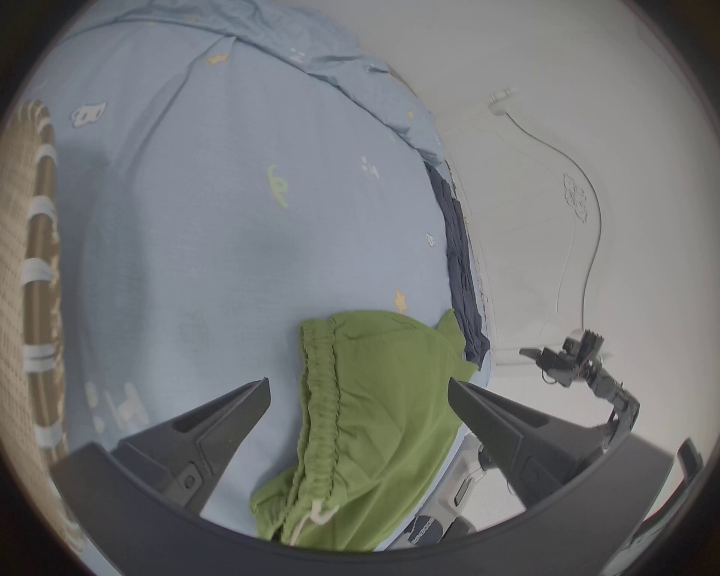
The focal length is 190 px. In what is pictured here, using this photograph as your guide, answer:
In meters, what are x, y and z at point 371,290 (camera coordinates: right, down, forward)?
(0.016, 0.002, 0.253)

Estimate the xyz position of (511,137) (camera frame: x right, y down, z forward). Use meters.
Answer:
(0.759, -0.753, 0.657)

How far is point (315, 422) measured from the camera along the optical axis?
5.03 inches

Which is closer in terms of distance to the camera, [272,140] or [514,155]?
[272,140]

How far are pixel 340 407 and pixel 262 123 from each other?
308mm

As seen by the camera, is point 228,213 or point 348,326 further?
point 348,326

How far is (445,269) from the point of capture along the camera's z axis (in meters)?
0.50

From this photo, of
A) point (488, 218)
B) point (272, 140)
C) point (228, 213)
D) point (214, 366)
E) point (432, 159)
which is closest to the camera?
point (214, 366)

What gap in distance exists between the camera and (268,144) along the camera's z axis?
0.572 ft

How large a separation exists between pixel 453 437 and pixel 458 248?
1.762ft

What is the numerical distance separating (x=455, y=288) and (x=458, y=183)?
2.405ft

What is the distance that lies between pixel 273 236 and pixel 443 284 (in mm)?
412

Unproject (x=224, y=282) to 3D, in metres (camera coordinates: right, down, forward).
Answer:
(-0.103, -0.005, 0.130)

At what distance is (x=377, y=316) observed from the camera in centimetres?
21.6

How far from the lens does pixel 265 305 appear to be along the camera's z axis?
15.1 cm

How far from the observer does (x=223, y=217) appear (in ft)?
0.44

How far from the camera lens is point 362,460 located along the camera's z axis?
4.91 inches

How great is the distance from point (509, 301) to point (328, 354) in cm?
92.5

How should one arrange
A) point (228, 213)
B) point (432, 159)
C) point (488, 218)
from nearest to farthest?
point (228, 213) → point (432, 159) → point (488, 218)

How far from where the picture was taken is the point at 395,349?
0.654 feet

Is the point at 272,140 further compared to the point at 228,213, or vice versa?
the point at 272,140

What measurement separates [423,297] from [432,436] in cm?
26.2

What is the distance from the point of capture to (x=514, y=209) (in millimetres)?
709
